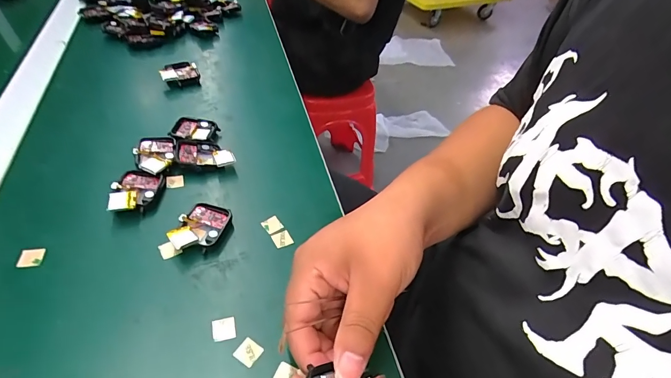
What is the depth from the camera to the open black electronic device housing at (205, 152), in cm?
38.7
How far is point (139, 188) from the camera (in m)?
0.328
